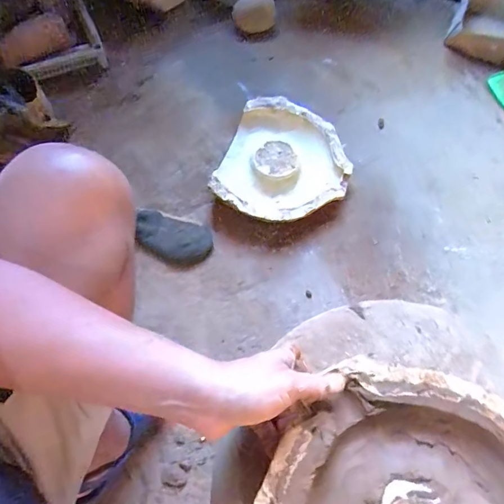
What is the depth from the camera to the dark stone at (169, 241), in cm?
82.6
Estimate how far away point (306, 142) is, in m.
0.83
